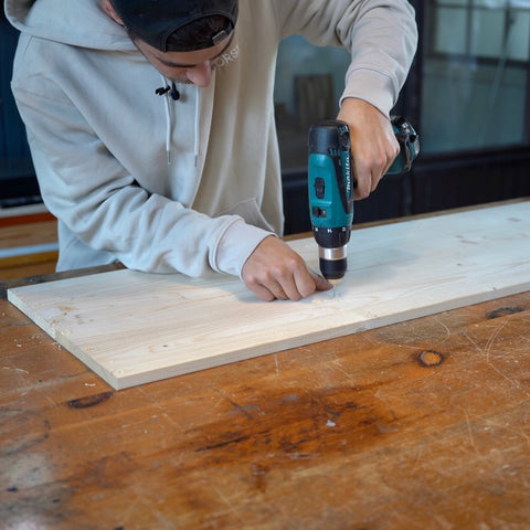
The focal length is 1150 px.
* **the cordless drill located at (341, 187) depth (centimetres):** 130.5
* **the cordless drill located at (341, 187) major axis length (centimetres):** 19.5
